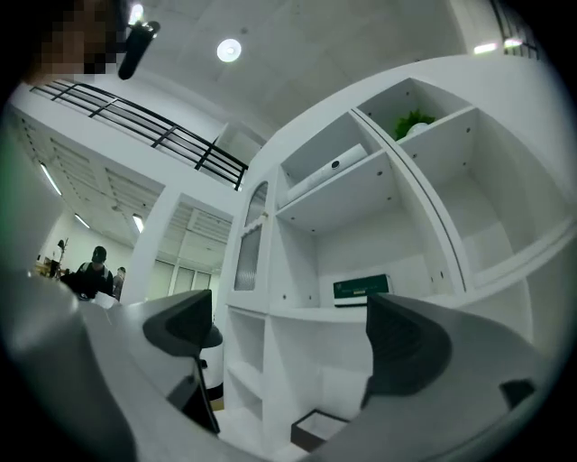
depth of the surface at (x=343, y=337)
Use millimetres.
Roughly 363 millimetres.
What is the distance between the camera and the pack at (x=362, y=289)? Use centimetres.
Roughly 32.0 centimetres from the viewpoint.
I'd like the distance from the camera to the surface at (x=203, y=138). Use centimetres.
Close to 204.2 centimetres.
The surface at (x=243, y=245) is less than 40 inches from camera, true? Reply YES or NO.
YES.
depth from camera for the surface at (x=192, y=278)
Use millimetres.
The camera is 5106 millimetres from the surface at (x=192, y=278).
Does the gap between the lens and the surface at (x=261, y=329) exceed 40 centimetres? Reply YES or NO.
YES.
